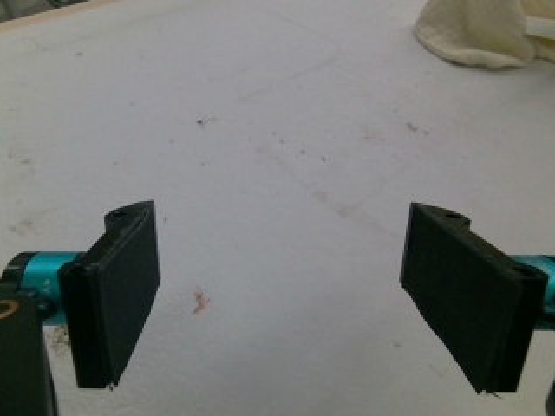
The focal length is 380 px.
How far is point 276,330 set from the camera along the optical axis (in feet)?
0.542

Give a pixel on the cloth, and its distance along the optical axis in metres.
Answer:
[502,33], 0.325 metres

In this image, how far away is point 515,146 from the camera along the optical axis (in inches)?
10.40

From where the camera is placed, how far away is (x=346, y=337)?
166 millimetres

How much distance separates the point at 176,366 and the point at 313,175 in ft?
0.436

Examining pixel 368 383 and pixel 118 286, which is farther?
pixel 368 383

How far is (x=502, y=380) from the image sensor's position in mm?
74

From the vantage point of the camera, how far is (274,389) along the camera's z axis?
0.149 metres

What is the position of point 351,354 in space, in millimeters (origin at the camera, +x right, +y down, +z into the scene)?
(31, 62, 161)

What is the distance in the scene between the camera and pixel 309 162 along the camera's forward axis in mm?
240

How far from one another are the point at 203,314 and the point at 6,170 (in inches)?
6.32

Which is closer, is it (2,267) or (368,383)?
(368,383)

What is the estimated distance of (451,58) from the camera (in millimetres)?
337

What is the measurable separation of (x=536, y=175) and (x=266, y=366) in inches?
8.09

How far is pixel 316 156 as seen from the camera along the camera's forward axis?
244 mm

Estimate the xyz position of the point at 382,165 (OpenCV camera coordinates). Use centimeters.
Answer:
(6.5, -2.7, 24.2)

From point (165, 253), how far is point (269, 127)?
0.396 feet

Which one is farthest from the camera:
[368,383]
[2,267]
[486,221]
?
[486,221]
